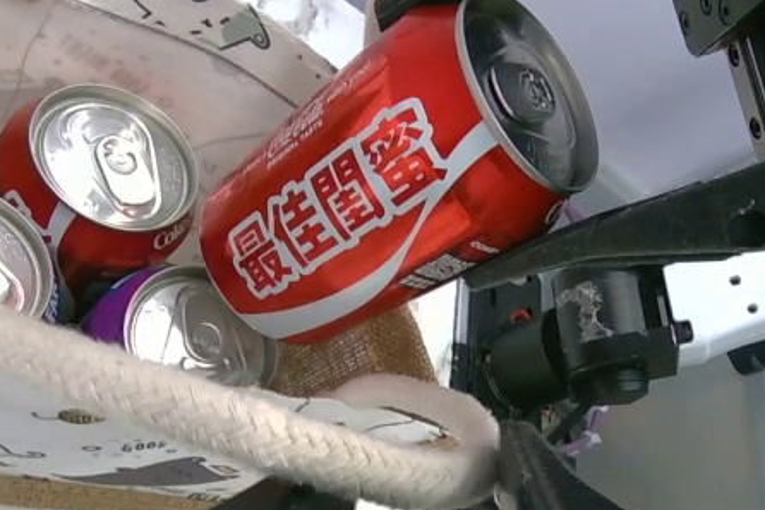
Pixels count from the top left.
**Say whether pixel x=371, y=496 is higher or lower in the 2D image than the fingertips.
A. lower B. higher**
A. lower

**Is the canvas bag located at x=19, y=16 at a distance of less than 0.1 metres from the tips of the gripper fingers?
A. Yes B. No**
B. No

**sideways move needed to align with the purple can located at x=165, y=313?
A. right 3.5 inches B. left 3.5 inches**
B. left 3.5 inches

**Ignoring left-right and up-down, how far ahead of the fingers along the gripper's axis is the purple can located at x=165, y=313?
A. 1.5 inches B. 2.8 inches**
B. 2.8 inches

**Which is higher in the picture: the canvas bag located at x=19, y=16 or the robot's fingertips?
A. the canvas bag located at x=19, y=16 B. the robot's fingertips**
A. the canvas bag located at x=19, y=16

